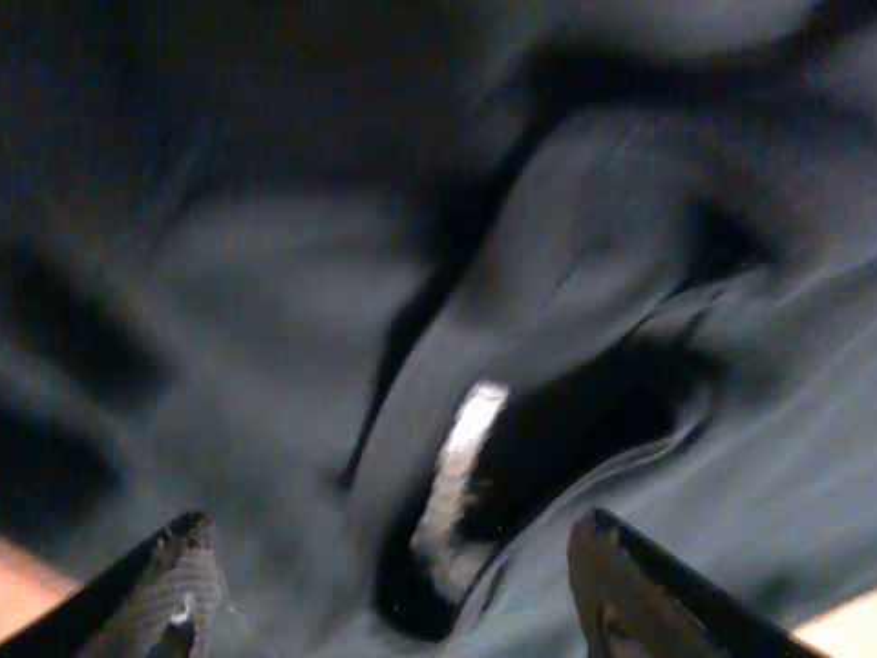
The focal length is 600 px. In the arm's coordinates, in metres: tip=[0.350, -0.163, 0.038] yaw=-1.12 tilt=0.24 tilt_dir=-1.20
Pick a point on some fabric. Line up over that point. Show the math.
Fabric: at (205, 225)
Spot straight below the gripper: (345, 393)
Error right in the picture ≈ -0.025 m
Error up in the picture ≈ 0.040 m
Picture right, in the arm's axes = (cos(yaw), sin(yaw)) = (cos(-1.12), sin(-1.12)) = (0.436, -0.900)
Picture up, in the arm's axes = (-sin(yaw), cos(yaw)) = (0.900, 0.436)
Move = error right * picture right + error up * picture up = -0.025 * (0.436, -0.900) + 0.040 * (0.900, 0.436) = (0.025, 0.040) m
Target = tip + move = (0.350, -0.163) + (0.025, 0.040) = (0.375, -0.123) m
Distance to move = sqrt(0.025^2 + 0.040^2) = 0.047 m
Lined up already (within 0.02 m)? 0.047 >= 0.02, so no
